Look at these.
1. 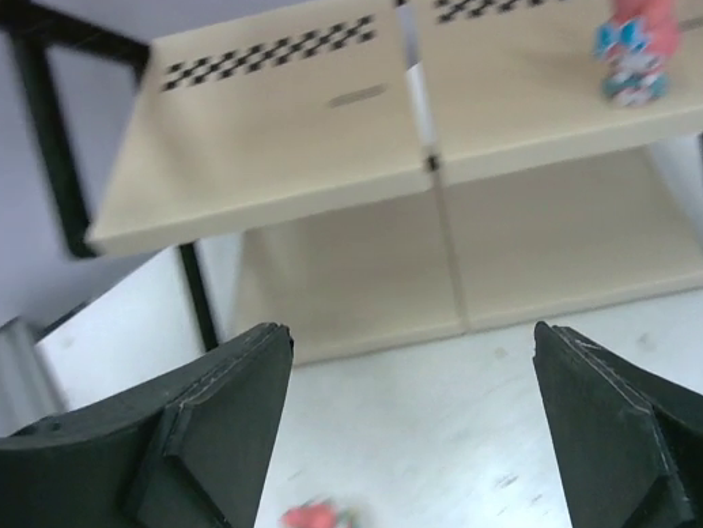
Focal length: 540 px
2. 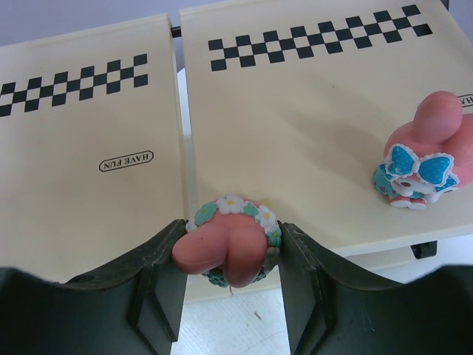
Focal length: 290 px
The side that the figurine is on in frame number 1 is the right.
